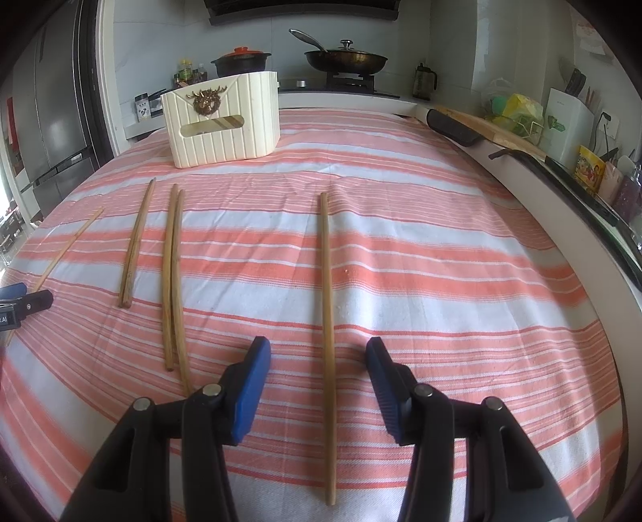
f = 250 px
(1) If I'm looking through this camera, how far away is point (517, 319)?
Solution: 12.9 centimetres
(2) Compute the depth of point (443, 370) in camera coordinates.
Solution: 11.3 centimetres
(3) Farther one, point (262, 229) or point (268, 436)?
Solution: Point (262, 229)
